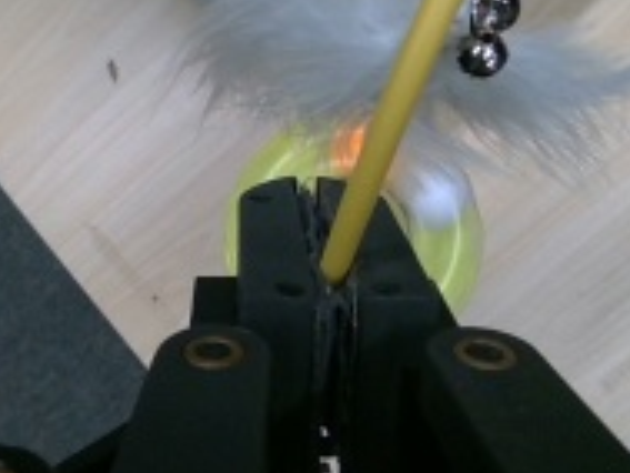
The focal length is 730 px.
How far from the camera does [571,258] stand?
0.436 m

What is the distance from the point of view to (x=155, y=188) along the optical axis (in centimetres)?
46.3

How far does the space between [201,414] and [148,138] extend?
41.5 centimetres

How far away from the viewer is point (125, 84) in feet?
1.514

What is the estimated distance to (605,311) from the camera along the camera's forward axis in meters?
0.436

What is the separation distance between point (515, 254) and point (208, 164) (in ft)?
0.637

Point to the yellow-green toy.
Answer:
(451, 231)

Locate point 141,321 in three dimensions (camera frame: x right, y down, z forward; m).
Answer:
(-0.114, 0.056, 0.469)

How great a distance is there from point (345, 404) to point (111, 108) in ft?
1.343

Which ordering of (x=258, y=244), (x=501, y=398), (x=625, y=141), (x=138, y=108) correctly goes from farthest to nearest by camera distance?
(x=138, y=108) → (x=625, y=141) → (x=258, y=244) → (x=501, y=398)

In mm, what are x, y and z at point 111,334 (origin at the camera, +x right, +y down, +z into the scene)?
(-322, 155, 1122)

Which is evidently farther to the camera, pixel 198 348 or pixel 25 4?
pixel 25 4

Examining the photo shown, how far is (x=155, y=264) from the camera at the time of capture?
1.527 ft

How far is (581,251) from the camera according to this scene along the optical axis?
0.436 m

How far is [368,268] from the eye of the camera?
0.097 m

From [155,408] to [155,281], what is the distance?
0.409 meters

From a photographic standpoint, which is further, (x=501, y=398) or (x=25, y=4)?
(x=25, y=4)

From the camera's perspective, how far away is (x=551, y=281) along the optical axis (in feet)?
1.438

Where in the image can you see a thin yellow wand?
[395, 94]
